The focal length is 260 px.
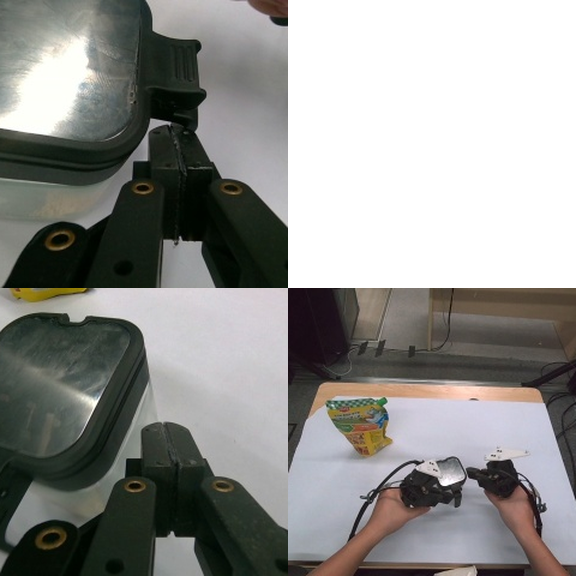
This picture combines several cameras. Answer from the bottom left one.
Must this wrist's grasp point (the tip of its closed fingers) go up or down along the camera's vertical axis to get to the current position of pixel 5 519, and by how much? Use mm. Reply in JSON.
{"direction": "down", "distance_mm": 25}

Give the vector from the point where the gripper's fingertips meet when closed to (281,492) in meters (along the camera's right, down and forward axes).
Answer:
(0.071, 0.028, 0.037)

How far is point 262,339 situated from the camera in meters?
0.21

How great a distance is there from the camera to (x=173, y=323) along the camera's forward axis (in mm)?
240

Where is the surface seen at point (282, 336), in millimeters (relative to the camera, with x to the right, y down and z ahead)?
(112, -77, 210)

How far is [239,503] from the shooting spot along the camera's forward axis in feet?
0.21

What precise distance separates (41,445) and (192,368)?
5.84 inches

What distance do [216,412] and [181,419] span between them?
25 millimetres

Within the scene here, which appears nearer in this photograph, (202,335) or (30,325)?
(30,325)

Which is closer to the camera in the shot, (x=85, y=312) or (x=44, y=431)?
(x=44, y=431)

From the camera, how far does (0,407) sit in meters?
0.10

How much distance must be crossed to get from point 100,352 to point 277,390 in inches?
5.35

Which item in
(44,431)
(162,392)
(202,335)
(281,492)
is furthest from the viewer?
(202,335)

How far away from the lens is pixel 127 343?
11.1cm

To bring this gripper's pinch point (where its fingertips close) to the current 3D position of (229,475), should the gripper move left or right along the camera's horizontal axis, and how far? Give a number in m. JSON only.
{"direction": "right", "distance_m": 0.044}

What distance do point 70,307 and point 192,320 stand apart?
0.444 ft

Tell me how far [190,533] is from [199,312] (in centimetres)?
21.9

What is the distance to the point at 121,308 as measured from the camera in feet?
0.87

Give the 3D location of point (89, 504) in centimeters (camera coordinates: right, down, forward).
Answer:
(-3.4, 4.5, 16.0)

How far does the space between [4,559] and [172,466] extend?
140 mm

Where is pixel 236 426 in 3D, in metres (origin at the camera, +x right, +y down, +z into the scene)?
(0.063, -0.004, 0.176)

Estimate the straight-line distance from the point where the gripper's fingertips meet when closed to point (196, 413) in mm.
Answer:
82

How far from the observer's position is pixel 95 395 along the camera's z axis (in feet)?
0.33

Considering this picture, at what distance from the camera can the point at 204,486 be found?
70 mm

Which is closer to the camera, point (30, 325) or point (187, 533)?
point (187, 533)

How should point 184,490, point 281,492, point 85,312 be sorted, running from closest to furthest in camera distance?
1. point 184,490
2. point 281,492
3. point 85,312

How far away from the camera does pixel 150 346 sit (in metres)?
0.23
